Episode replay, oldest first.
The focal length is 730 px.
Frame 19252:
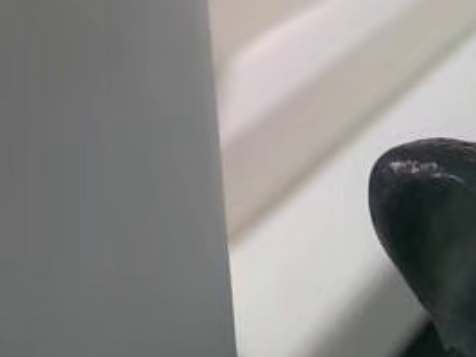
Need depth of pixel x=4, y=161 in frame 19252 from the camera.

5.8 cm

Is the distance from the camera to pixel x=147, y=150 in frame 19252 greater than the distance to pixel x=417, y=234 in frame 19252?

no

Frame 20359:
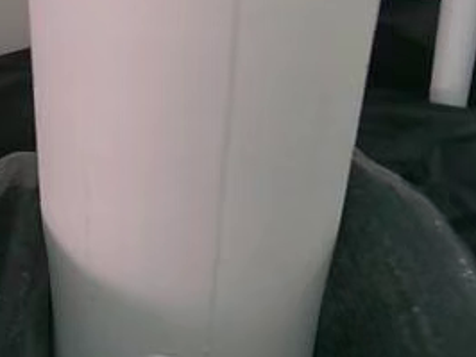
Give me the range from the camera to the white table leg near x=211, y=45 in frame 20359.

5.8 cm

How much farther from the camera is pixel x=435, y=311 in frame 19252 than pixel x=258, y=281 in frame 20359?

2.5 cm

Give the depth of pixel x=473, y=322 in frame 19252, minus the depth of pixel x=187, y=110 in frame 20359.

2.5 cm

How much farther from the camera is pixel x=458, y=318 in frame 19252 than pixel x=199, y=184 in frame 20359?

2.6 cm

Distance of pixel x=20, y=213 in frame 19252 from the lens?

6.0 cm

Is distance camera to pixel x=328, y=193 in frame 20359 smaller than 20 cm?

yes

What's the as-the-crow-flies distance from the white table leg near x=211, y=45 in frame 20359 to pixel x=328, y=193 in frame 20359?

1.9 cm

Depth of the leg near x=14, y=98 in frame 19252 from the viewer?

5.6 cm

